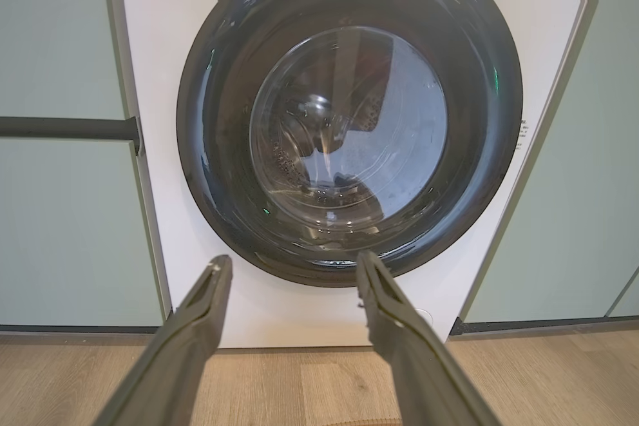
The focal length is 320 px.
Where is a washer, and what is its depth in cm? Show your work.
Position in the image: (337, 110)
Endpoints: (149, 173), (518, 173)
Size in the image = 518 - 149 = 369 px
Physical size: about 59.9 cm
Depth = focal length * physical size / size in the image = 320 * 59.9 / 369 = 51.9 cm
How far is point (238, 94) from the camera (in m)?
0.422
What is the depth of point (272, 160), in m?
0.498
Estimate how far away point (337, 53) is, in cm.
42.7
